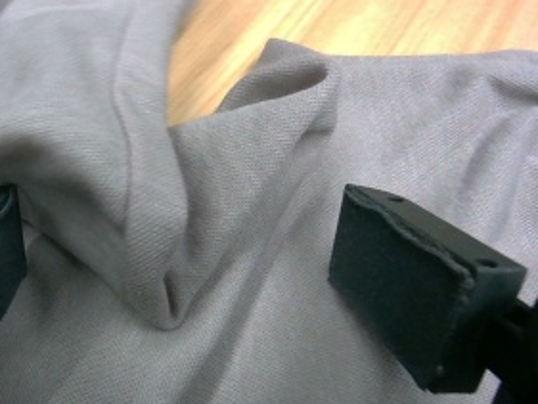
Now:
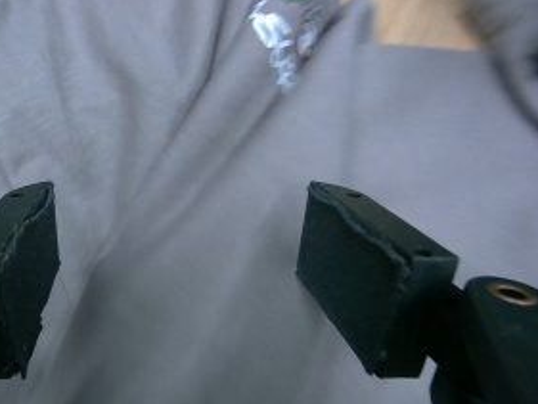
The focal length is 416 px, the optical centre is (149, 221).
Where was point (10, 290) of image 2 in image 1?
on the gripper
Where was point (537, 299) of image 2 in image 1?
on the gripper
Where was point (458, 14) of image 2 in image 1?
out of view
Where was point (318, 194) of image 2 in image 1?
on the gripper
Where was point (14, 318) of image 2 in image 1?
on the gripper
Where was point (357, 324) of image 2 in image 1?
on the gripper
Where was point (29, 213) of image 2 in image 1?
on the gripper
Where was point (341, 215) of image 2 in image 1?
on the gripper
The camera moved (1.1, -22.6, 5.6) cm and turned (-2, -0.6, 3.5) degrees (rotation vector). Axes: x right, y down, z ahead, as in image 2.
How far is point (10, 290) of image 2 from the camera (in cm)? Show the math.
Same point in image 1: it moves with the camera, so can't triangulate
Depth by eye ≈ 7.8 cm
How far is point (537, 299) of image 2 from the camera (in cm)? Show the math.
Same point in image 1: it moves with the camera, so can't triangulate
Depth by eye ≈ 6.8 cm
